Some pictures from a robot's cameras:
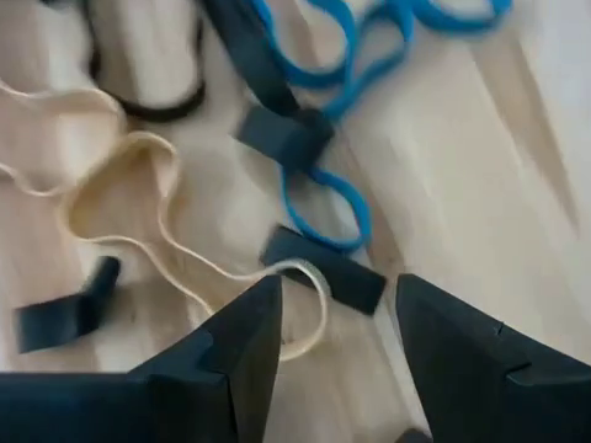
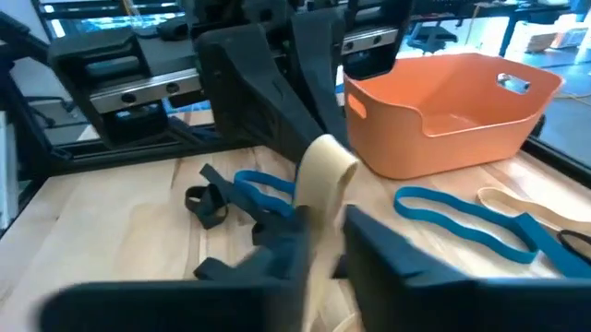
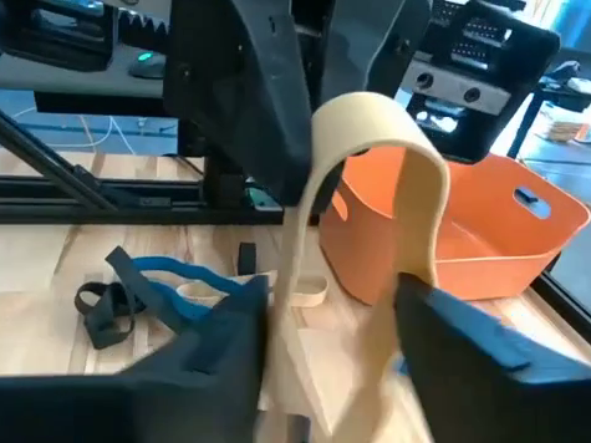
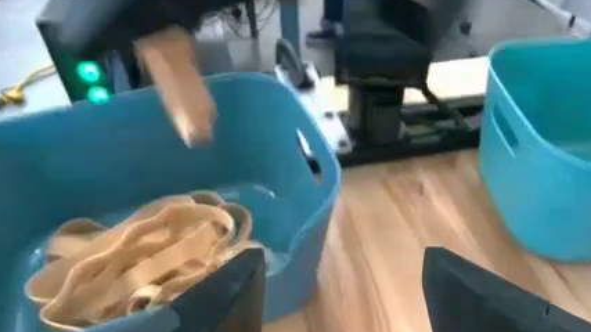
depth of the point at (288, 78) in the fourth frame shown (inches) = 23
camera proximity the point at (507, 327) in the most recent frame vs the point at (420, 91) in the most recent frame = point at (507, 327) in the most recent frame
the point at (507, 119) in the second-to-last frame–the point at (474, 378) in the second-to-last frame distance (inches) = 5
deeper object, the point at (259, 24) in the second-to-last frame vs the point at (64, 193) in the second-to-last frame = point at (64, 193) in the second-to-last frame
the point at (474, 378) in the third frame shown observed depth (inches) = 3
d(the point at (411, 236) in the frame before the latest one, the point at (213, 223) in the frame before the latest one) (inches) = 16
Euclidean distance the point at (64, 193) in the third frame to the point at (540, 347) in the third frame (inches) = 20
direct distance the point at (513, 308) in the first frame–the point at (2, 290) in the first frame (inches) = 9
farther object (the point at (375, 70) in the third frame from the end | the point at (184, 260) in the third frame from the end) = point at (184, 260) in the third frame from the end
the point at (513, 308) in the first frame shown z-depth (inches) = 7
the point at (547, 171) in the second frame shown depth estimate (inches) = 17
